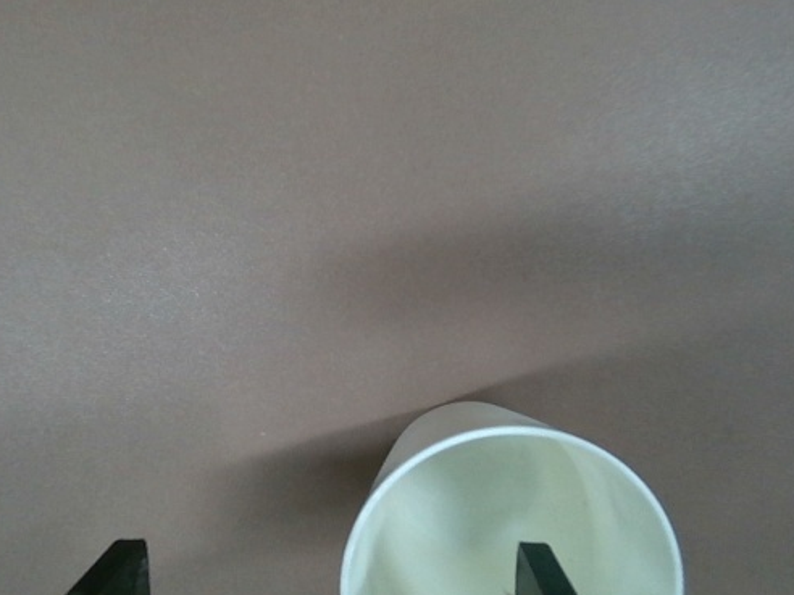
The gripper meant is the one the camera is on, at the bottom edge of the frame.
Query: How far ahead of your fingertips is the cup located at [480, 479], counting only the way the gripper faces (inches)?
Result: 2 inches
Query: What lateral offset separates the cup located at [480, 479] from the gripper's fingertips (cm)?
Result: 5 centimeters right
